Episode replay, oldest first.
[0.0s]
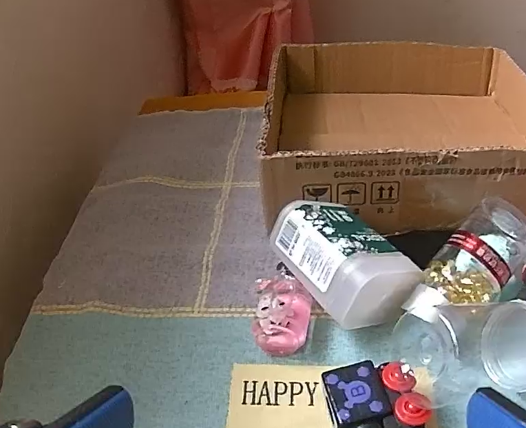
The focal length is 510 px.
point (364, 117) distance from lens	51.9 centimeters.
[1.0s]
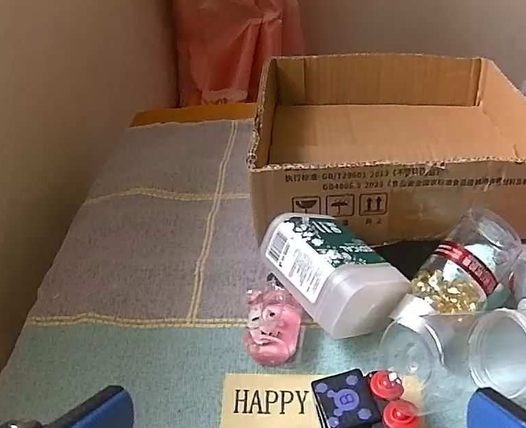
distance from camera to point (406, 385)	29.3 centimeters.
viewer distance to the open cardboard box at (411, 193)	36.0 centimeters.
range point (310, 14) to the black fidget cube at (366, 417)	110.5 centimeters.
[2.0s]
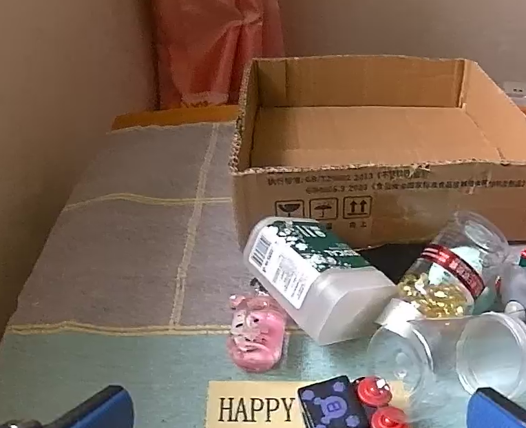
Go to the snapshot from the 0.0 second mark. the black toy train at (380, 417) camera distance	24.1 centimeters.
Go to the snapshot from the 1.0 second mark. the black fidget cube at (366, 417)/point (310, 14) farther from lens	Point (310, 14).
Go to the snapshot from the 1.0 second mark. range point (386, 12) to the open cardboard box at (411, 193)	94.7 centimeters.
